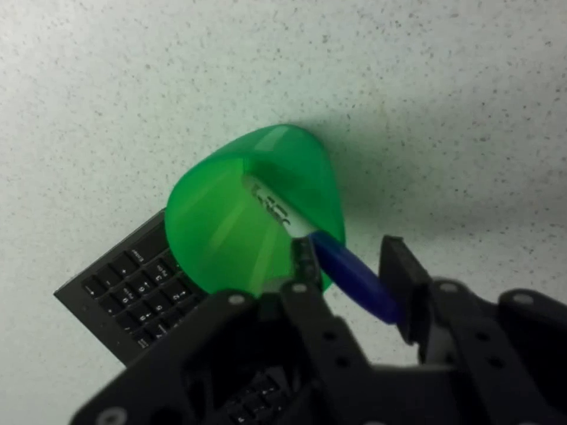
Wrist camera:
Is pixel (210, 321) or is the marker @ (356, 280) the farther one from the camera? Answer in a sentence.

The marker @ (356, 280) is the more distant one.

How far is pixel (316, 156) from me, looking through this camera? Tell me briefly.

22.4 centimetres from the camera.

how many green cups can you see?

there's just one green cup.

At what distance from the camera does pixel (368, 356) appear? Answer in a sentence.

I'd estimate 31.3 centimetres.

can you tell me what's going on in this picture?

a black robotic gripper is holding a white and blue marker over a green cup on a speckled light surface, with a black keyboard partly showing underneath.

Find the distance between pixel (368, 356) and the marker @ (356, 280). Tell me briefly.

Roughly 17.5 centimetres.

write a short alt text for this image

top-down view of a black gripper holding a marker at a green cup beside a keyboard.

